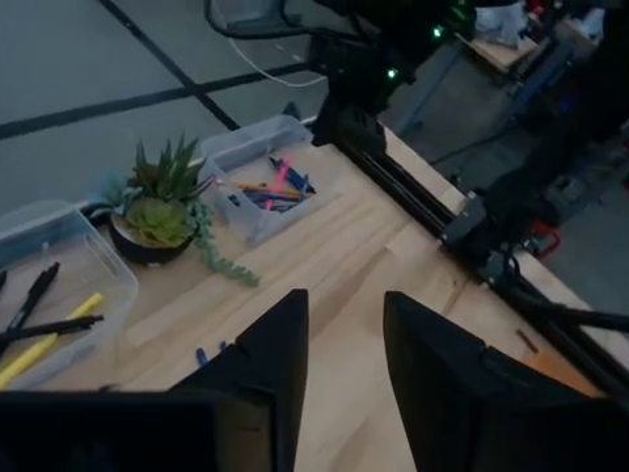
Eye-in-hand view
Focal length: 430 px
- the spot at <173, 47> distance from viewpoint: 235.3 centimetres
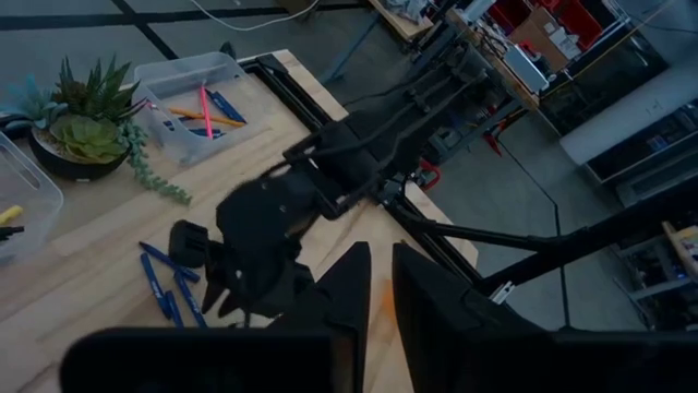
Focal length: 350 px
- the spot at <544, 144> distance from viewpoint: 585.5 centimetres
